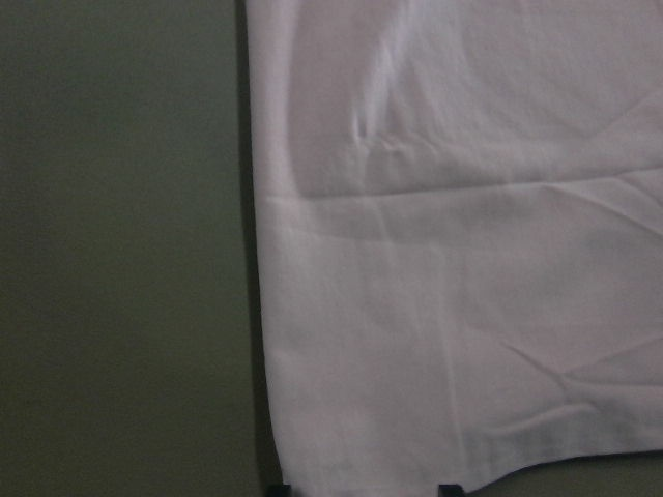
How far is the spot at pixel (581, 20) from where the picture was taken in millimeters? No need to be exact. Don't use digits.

Two hundred millimetres.

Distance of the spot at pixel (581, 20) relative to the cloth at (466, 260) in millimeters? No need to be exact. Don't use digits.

One hundred fifteen millimetres.

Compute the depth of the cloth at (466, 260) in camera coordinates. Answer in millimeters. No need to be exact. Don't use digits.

One hundred eighty-three millimetres.

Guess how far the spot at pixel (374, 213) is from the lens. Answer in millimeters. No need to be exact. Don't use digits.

One hundred seventy-eight millimetres.

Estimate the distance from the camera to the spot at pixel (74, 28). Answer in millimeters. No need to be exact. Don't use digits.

One hundred sixty-five millimetres.

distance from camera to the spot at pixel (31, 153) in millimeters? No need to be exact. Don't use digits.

One hundred fifty-nine millimetres.

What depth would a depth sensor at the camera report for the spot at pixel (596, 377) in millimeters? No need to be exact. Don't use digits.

One hundred eighty-eight millimetres.

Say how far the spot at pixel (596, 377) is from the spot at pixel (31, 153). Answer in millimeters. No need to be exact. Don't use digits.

Two hundred twenty-one millimetres.

